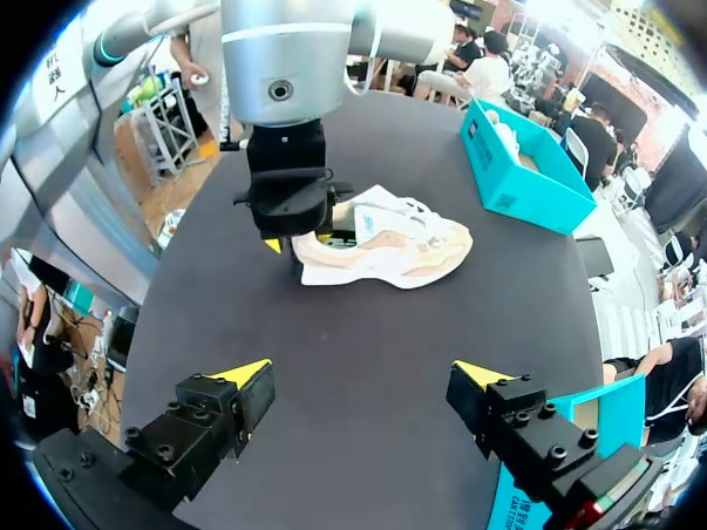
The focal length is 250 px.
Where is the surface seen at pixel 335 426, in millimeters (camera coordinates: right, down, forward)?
(-25, 212, 275)

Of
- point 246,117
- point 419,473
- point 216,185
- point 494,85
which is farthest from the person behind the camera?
point 494,85

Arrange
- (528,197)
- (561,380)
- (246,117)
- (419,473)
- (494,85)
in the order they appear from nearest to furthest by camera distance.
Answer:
(246,117)
(419,473)
(561,380)
(528,197)
(494,85)

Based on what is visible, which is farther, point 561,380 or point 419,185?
point 419,185

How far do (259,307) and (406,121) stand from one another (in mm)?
667

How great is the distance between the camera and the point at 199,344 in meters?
0.31

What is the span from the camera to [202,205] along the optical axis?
446 millimetres

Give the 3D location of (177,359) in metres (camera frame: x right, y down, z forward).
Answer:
(-0.279, 0.143, 0.294)

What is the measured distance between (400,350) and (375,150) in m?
0.46

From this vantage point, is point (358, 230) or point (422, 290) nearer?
point (358, 230)

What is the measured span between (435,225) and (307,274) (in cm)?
20.1

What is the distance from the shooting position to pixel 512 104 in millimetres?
3040

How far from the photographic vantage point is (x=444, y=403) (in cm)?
29.4

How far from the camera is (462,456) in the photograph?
0.824 feet

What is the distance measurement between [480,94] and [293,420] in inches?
98.09

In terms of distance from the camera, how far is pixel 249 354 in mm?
314

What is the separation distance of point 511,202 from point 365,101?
593mm

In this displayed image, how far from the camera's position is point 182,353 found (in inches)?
11.83

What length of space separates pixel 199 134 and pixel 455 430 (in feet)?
9.29

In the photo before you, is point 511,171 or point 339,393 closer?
point 339,393

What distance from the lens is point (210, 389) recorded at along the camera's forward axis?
6.5 centimetres

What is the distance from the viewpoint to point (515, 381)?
0.07 meters

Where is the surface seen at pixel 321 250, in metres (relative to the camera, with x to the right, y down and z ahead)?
(-0.040, -0.019, 0.312)
